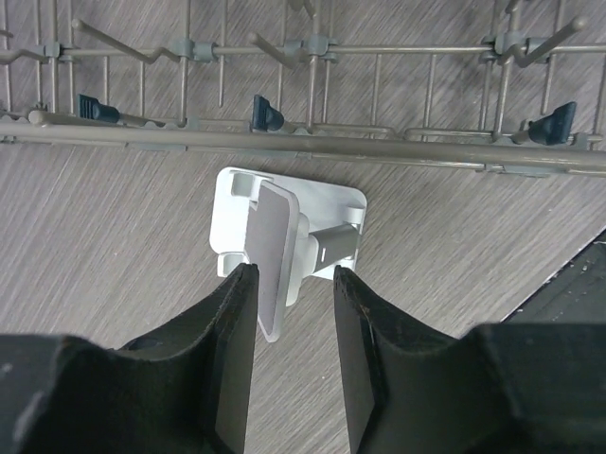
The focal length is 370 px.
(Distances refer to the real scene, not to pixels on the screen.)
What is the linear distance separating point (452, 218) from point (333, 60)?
0.125 meters

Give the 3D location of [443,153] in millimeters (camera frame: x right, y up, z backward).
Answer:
(35, 19, -93)

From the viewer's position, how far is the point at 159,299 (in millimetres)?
306

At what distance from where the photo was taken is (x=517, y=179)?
233 mm

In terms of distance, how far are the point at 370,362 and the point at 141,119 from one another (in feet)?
0.599

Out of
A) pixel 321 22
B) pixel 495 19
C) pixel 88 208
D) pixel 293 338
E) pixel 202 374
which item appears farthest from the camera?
pixel 88 208

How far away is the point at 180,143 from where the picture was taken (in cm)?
10.9

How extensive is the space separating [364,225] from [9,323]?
345mm

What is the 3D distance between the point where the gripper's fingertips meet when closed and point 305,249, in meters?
0.023

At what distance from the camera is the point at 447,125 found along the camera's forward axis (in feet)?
0.779

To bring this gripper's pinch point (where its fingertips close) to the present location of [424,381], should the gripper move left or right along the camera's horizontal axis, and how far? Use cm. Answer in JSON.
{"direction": "right", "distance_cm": 1.9}

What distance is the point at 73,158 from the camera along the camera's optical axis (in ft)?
1.005

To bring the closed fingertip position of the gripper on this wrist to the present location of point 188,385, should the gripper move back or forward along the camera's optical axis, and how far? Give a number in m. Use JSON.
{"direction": "back", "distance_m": 0.092}

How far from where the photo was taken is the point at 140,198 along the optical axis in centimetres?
29.7

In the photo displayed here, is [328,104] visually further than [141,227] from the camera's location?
No

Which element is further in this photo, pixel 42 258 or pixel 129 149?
pixel 42 258

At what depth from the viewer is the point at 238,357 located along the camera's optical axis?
0.099 metres

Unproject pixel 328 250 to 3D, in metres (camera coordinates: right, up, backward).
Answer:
(0.013, -0.011, -0.198)

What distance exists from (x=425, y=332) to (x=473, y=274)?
0.186m

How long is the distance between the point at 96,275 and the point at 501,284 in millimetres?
318

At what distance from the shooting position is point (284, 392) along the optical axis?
11.48 inches

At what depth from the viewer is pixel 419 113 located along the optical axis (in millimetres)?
241

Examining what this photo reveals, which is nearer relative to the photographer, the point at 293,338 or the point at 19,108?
the point at 293,338

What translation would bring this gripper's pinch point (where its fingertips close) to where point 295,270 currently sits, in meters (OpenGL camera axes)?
(0.000, 0.000, -0.010)

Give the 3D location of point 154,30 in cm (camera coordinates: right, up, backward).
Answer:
(-11.1, 14.8, -27.4)

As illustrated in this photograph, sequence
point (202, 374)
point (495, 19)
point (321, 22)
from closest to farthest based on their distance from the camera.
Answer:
point (202, 374) < point (495, 19) < point (321, 22)

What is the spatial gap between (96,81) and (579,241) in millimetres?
363
